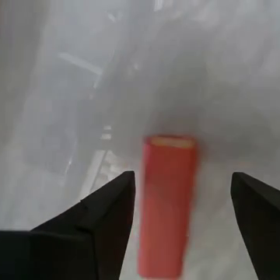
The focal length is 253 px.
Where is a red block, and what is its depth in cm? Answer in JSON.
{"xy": [167, 204], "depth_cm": 12.1}
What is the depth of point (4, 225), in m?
0.147
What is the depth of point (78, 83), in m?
0.118
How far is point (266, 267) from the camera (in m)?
0.077
